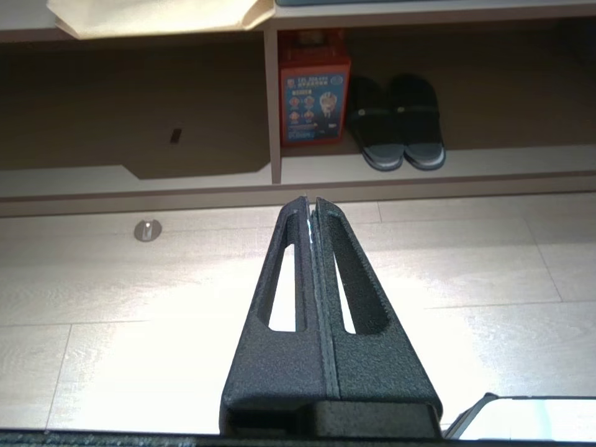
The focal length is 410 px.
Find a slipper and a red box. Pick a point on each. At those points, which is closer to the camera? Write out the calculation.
Slipper: pixel (413, 97), depth: about 89.2 cm
Red box: pixel (313, 56), depth: about 73.4 cm
Depths: 73.4 < 89.2
Answer: red box
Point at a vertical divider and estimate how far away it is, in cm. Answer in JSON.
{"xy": [269, 33], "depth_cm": 55.7}
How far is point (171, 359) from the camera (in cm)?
70.9
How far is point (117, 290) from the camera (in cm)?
78.7
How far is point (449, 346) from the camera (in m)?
0.709
